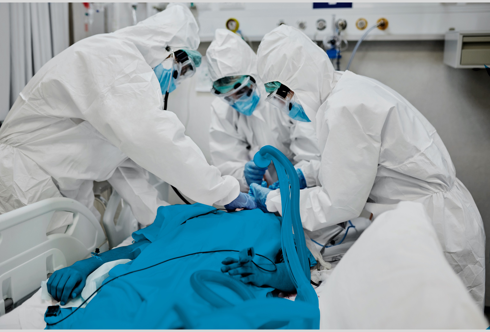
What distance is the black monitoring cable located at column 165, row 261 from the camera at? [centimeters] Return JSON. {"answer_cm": 123.7}
